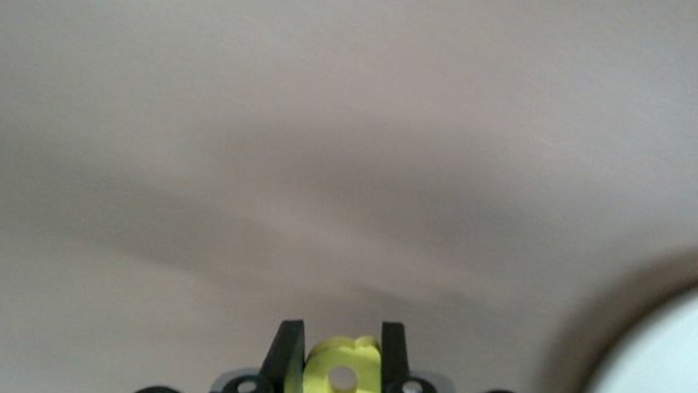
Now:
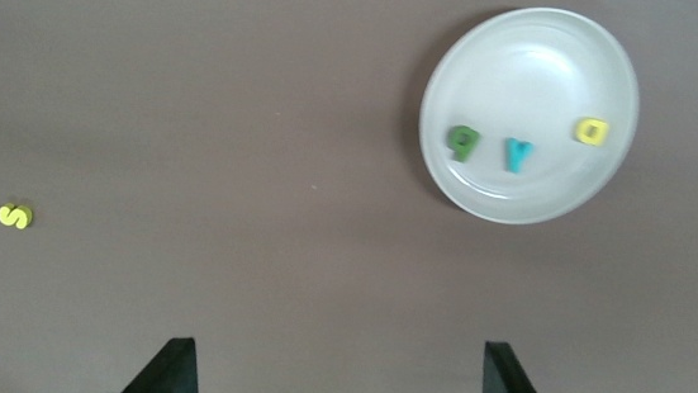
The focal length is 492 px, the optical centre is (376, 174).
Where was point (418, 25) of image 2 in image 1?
[604, 256]
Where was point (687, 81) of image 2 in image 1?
out of view
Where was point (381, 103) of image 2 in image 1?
[511, 367]
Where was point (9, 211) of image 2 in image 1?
out of view
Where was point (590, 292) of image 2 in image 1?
out of view
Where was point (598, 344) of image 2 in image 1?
out of view
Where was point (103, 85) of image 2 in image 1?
[20, 272]
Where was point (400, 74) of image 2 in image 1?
[554, 326]
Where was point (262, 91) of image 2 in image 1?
[313, 323]
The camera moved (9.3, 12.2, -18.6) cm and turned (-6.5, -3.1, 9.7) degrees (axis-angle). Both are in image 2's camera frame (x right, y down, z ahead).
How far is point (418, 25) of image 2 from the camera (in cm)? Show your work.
In image 1: (604, 256)
Lens distortion: small
With the camera's turn undone = (604, 256) rotated by (6.5, 3.1, -9.7) degrees = (641, 159)
Shift in x = 641 - 418 = 223 px
Pixels from centre = 641 - 376 = 265 px
Depth = (focal length * move right - pixels from centre * move ahead) / shift = (492 * 9.3 - 265 * (-18.6)) / 223 = (4575.6 - (-4929)) / 223 = 9504.6 / 223 = 42.6 cm
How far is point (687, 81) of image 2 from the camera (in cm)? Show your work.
In image 1: out of view, so can't triangulate
Depth by eye: about 46.3 cm
